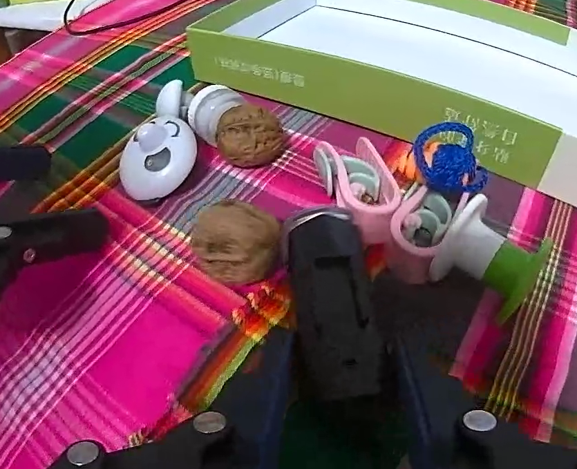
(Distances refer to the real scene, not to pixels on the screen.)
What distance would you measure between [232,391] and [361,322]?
0.04 metres

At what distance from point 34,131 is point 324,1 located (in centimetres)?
24.2

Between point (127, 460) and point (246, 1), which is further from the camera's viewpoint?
point (246, 1)

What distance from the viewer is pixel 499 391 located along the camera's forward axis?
0.12 meters

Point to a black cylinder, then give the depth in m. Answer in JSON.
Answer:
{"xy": [335, 317], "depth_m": 0.111}

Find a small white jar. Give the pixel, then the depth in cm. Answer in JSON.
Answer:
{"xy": [211, 106], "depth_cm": 18.9}

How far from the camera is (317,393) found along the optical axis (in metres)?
0.10

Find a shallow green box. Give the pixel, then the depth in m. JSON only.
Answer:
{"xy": [383, 82], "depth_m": 0.177}

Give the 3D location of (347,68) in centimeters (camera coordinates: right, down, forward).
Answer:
(2.6, -7.6, 18.4)

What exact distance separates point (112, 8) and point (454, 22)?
13.69 inches

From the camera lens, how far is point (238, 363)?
132mm

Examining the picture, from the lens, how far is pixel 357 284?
0.12m

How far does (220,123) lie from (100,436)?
13.5cm

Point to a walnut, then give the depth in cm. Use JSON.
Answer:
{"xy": [236, 249], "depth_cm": 13.6}

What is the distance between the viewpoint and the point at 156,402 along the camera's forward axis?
0.12 meters

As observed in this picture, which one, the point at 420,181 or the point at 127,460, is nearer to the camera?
the point at 127,460

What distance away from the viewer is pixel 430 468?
2.61 inches

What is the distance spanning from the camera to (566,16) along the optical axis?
0.32m

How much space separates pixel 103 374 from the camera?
0.13 meters

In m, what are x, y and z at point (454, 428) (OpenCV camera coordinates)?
(0.032, 0.039, 0.073)

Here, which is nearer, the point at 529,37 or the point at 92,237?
the point at 92,237
